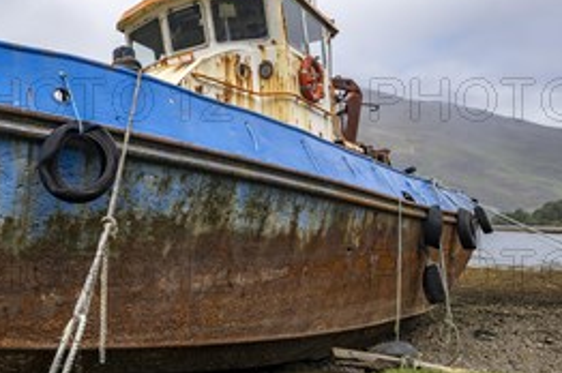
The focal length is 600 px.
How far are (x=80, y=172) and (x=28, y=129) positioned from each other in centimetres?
51

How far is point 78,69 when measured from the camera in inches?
175

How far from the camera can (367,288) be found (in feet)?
26.1

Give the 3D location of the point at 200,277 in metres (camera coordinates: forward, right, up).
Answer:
(5.27, -0.73, -0.80)

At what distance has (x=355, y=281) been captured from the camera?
7.57m

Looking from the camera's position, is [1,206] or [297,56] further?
[297,56]

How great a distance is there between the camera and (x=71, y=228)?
14.2 ft

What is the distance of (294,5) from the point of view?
25.7 feet

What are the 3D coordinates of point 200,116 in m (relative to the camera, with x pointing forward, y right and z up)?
(5.40, -0.75, 0.64)

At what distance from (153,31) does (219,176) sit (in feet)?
10.8

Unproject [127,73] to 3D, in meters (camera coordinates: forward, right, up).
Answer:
(4.71, -1.26, 0.93)

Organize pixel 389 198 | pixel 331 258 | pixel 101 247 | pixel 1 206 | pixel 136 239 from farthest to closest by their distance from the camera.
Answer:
pixel 389 198 > pixel 331 258 > pixel 136 239 > pixel 1 206 > pixel 101 247

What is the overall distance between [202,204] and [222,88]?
228cm

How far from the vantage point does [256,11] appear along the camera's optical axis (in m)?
7.38

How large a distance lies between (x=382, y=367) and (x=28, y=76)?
17.1 ft

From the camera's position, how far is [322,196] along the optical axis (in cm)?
660

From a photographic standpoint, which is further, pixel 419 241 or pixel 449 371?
pixel 419 241

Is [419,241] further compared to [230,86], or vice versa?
[419,241]

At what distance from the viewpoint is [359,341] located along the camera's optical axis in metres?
8.27

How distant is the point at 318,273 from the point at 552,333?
7457 millimetres

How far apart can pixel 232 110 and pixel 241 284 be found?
1650 millimetres

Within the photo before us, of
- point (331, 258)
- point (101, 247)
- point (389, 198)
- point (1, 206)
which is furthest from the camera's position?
point (389, 198)

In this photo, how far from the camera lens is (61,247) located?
431 cm
